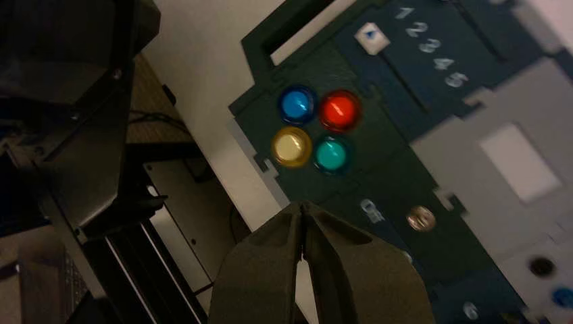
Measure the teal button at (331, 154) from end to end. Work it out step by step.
True span ≈ 2.3 cm
Edges: (331, 140), (331, 171)
Span in the image = 171 - 140 = 31 px
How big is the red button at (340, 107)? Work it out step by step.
True span ≈ 3.0 cm
Edges: (340, 90), (340, 131)
Span in the image = 131 - 90 = 41 px
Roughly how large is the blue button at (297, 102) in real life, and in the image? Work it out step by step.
True span ≈ 2.8 cm
Edges: (297, 87), (297, 123)
Span in the image = 123 - 87 = 36 px
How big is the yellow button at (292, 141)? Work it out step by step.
True span ≈ 3.1 cm
Edges: (292, 127), (292, 166)
Span in the image = 166 - 127 = 39 px
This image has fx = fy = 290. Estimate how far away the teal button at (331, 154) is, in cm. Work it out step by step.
Distance = focal length × true span / span in the image = 290 × 2.3 / 31 = 21.5 cm
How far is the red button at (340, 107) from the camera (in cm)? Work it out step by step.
Distance = focal length × true span / span in the image = 290 × 3.0 / 41 = 21.2 cm
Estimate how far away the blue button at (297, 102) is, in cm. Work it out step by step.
Distance = focal length × true span / span in the image = 290 × 2.8 / 36 = 22.6 cm
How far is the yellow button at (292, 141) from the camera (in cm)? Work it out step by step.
Distance = focal length × true span / span in the image = 290 × 3.1 / 39 = 23.1 cm
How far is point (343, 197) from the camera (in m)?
0.223
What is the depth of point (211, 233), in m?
0.515
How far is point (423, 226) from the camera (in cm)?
21.0
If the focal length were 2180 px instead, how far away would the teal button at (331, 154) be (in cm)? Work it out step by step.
Distance = focal length × true span / span in the image = 2180 × 2.3 / 31 = 161.7 cm
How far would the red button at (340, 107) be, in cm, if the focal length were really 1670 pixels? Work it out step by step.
Distance = focal length × true span / span in the image = 1670 × 3.0 / 41 = 122.2 cm
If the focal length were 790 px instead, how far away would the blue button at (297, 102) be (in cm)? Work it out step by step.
Distance = focal length × true span / span in the image = 790 × 2.8 / 36 = 61.4 cm
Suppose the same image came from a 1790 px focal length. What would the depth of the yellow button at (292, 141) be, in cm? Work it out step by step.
Distance = focal length × true span / span in the image = 1790 × 3.1 / 39 = 142.3 cm
